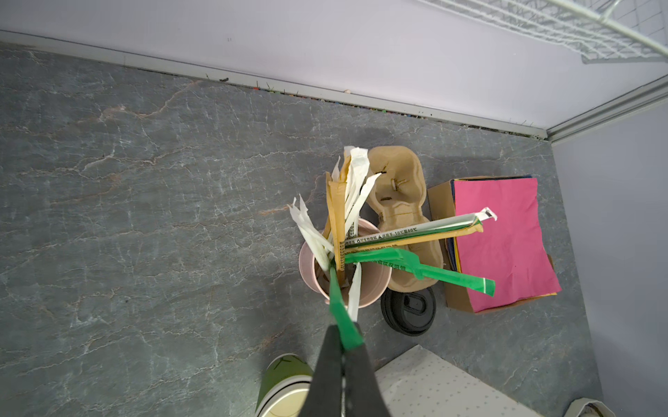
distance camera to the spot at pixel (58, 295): 27 cm
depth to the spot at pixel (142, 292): 29 cm
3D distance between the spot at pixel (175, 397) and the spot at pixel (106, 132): 33 cm
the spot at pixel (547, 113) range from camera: 55 cm
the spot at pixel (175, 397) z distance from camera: 28 cm
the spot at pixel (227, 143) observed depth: 36 cm
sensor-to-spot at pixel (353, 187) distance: 19 cm
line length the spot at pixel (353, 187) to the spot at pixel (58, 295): 36 cm
